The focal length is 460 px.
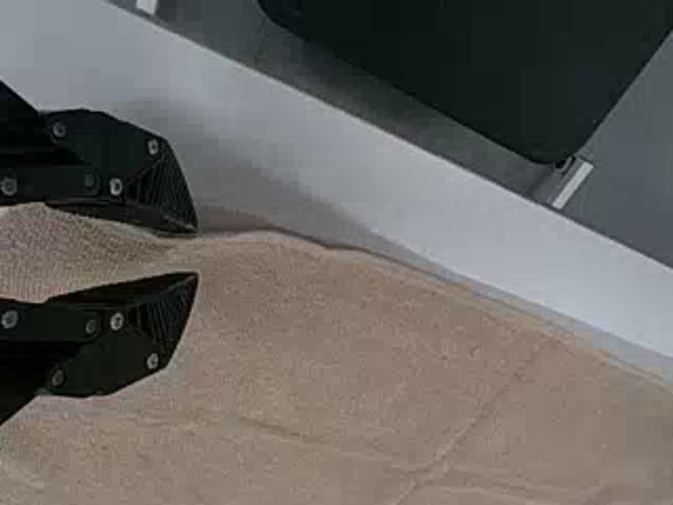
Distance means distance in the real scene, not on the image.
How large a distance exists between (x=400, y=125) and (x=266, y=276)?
860mm

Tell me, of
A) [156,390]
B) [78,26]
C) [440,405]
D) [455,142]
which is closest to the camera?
[78,26]

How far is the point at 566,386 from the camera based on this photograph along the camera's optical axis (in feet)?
1.120

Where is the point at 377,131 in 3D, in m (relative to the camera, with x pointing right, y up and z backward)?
(0.020, 0.059, -0.223)

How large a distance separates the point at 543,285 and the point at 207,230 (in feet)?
0.685

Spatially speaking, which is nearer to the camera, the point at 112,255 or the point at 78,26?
the point at 78,26

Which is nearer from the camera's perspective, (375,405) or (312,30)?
(375,405)

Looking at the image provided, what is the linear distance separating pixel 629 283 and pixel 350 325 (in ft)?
0.627

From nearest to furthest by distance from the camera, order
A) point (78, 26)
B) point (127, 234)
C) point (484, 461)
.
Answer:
point (78, 26) < point (127, 234) < point (484, 461)

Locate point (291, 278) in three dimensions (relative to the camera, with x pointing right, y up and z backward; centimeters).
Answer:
(-2.4, -1.4, -25.1)

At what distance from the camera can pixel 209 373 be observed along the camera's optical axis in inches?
11.07

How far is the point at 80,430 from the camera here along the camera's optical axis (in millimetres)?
294

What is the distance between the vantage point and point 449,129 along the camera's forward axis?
1.054m

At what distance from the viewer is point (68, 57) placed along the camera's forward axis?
0.632 feet

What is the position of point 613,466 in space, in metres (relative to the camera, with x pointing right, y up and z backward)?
(0.256, -0.198, -0.411)

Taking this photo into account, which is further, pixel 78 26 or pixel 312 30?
pixel 312 30

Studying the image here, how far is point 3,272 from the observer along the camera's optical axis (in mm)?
225

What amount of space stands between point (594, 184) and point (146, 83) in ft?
4.114

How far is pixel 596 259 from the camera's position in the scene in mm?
283

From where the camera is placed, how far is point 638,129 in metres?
1.132

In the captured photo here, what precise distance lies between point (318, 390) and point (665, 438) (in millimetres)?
326

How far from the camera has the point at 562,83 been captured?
2.350ft

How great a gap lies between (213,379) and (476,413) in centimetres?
19.4
